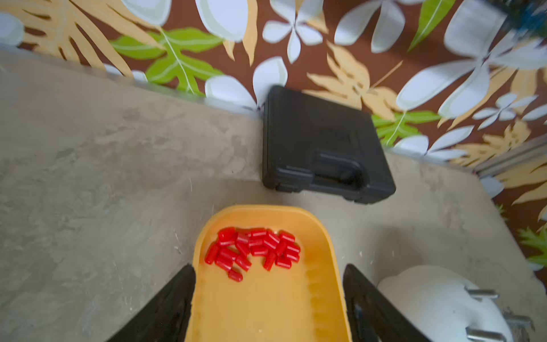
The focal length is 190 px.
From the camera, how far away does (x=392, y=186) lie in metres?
0.331

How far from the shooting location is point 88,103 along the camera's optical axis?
29.7cm

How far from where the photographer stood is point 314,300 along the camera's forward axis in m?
0.252

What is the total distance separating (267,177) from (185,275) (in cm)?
21.3

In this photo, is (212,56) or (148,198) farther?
(212,56)

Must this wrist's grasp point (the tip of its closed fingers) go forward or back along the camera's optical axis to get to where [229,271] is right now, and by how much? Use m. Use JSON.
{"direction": "forward", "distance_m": 0.148}

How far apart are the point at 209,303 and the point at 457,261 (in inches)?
18.71

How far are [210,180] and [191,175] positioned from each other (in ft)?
0.097

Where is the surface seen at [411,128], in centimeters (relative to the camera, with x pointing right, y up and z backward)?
(34.9, 9.1, -47.8)

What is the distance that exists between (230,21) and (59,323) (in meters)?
0.393

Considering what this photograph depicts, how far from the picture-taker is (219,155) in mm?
325

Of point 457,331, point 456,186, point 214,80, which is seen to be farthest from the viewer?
point 456,186

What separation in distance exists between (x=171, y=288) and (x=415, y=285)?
0.291 m

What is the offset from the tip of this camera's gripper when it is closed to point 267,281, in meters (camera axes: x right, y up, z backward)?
(-0.005, -0.092, -0.161)

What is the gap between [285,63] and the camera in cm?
34.6

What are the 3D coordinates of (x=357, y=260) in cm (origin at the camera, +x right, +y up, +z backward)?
(14.2, -14.3, -31.6)

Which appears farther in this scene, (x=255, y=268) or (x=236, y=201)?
(x=236, y=201)

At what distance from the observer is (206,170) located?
30.5cm

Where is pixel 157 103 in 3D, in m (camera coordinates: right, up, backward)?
(-0.199, 0.105, -0.336)

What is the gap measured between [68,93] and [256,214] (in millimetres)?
338

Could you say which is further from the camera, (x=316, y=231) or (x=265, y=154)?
(x=265, y=154)

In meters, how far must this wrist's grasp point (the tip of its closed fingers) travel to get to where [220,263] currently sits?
0.173

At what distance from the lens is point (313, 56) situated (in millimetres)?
334

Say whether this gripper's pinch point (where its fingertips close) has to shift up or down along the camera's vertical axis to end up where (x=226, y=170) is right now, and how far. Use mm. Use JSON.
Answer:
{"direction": "up", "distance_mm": 47}

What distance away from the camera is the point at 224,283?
0.786 feet

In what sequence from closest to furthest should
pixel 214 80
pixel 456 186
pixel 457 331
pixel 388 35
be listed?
pixel 457 331 → pixel 388 35 → pixel 214 80 → pixel 456 186

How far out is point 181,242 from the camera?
249 millimetres
